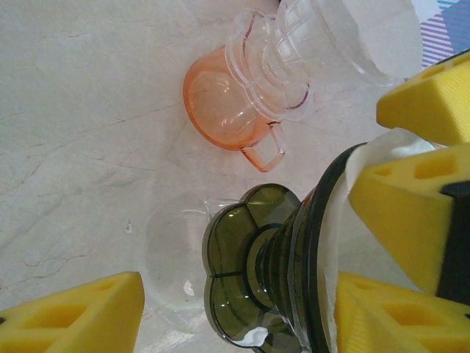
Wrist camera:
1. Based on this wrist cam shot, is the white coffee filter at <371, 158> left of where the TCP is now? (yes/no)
no
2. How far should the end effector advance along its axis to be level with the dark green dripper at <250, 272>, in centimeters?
4.7 cm
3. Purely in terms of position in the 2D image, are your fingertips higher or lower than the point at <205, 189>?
lower
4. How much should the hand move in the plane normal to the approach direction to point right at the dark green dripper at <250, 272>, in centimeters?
right 1.0 cm, down 4.0 cm
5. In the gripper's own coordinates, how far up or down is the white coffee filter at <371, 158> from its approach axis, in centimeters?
up 3.3 cm
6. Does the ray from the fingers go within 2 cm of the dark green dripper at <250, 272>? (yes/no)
no
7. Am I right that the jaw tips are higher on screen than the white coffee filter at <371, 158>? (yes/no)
no
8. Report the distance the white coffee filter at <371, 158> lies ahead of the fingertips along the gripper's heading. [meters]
0.027 m
